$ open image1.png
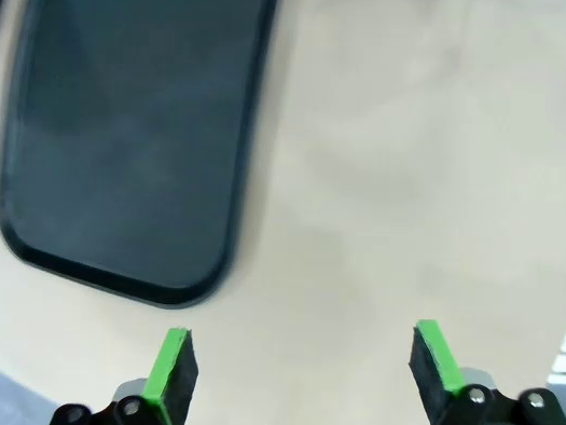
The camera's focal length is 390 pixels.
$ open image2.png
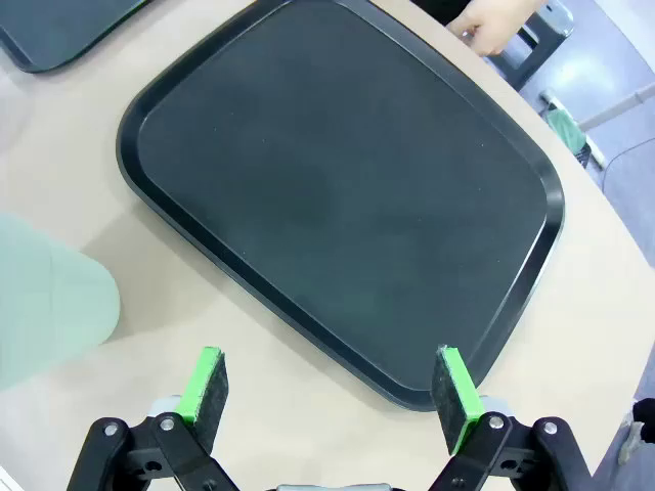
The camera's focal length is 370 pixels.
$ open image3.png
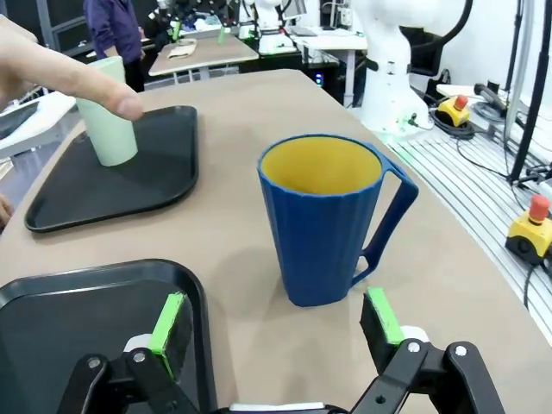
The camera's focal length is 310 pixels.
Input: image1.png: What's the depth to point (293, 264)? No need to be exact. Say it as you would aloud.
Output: Two hundred eighty-two millimetres
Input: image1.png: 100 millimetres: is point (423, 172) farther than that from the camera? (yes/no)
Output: Yes
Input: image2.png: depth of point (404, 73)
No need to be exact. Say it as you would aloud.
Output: Three hundred millimetres
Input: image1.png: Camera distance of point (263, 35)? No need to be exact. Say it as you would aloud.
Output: Two hundred fifty-six millimetres
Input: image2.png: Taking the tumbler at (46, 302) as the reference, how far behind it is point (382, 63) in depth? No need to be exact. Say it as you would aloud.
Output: One hundred seventy-five millimetres
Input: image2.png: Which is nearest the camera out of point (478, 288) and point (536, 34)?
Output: Point (478, 288)
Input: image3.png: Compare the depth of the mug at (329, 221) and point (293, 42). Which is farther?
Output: Point (293, 42)
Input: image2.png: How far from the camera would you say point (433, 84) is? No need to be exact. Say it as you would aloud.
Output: Three hundred five millimetres
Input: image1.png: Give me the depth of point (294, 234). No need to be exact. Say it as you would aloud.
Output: Two hundred seventy-nine millimetres
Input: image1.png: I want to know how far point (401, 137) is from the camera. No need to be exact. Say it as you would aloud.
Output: Two hundred fifty-four millimetres
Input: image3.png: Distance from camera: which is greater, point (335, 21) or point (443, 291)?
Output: Point (335, 21)
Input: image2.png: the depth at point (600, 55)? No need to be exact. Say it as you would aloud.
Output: One thousand six hundred eighty-six millimetres
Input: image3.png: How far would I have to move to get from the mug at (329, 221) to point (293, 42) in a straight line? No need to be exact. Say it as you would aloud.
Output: One thousand seven hundred seventy-nine millimetres
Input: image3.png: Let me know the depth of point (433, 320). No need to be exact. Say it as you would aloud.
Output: Two hundred twenty millimetres
